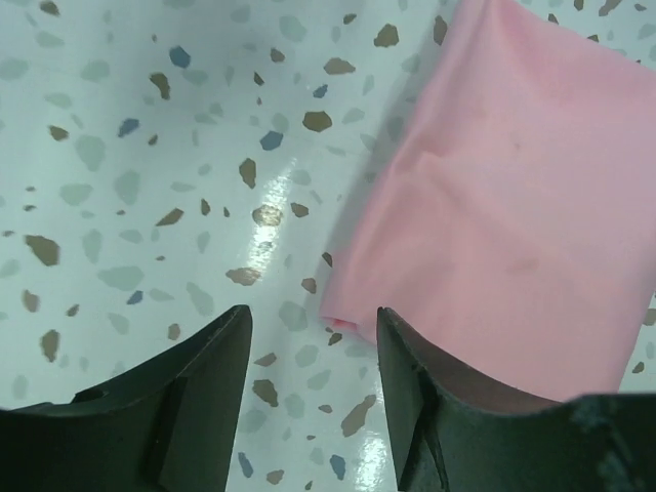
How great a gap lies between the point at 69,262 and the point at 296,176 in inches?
5.94

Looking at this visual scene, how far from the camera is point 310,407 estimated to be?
9.87 inches

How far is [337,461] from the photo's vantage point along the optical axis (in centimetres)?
25.0

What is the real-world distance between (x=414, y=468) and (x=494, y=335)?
0.171m

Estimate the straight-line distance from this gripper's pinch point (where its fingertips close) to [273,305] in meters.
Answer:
0.110

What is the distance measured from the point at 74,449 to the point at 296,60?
0.264 m

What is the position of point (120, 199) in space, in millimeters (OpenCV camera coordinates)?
(-135, -31, 250)

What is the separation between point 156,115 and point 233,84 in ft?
0.175

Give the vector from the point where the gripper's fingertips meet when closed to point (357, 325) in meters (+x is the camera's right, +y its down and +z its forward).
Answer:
(0.021, 0.018, 0.073)

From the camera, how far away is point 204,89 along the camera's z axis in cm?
25.9

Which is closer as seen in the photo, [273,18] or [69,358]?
[69,358]

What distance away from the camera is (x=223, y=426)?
0.358 ft

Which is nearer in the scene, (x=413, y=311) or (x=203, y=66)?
(x=413, y=311)

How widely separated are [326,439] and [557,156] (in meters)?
0.231

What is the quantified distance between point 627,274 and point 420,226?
0.146 m

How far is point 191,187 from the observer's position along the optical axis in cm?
25.4

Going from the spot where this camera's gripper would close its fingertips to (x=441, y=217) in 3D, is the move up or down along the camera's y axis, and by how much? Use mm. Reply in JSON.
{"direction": "up", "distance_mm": 43}

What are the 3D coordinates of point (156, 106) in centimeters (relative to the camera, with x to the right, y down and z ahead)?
(-11.5, -9.2, 25.6)

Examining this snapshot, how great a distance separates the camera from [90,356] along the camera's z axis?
0.242 meters

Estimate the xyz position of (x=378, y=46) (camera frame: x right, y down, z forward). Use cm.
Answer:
(3.0, -13.8, 27.1)

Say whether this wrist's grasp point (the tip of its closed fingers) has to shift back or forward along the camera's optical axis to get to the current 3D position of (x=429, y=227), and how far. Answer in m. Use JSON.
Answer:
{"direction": "forward", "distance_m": 0.090}

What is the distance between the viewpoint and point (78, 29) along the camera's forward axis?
10.03 inches

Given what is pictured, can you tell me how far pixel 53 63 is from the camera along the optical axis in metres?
0.252

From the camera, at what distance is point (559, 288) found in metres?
0.250

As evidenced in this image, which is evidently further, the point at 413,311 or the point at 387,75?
the point at 387,75
